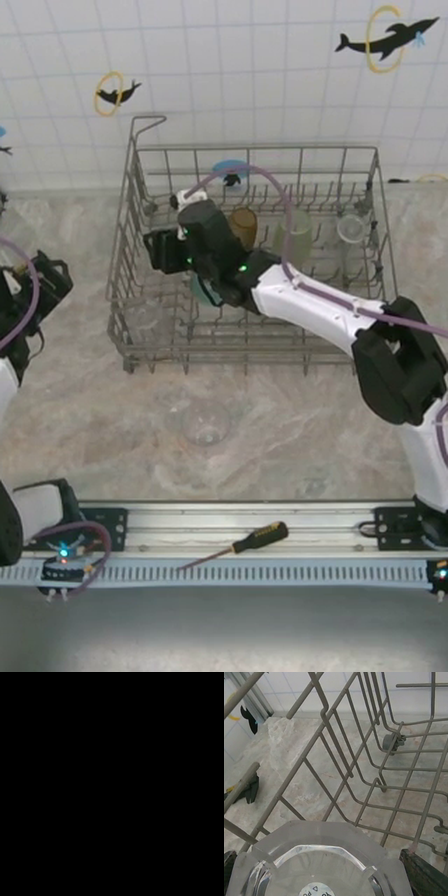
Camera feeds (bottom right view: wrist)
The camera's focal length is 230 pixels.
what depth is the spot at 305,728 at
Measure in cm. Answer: About 49.3 cm
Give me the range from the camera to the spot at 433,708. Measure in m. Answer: About 0.317 m
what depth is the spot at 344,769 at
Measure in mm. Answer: About 390 mm
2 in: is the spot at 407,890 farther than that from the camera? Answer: Yes
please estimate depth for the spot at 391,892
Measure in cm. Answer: About 7.8 cm
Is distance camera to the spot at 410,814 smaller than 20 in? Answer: Yes
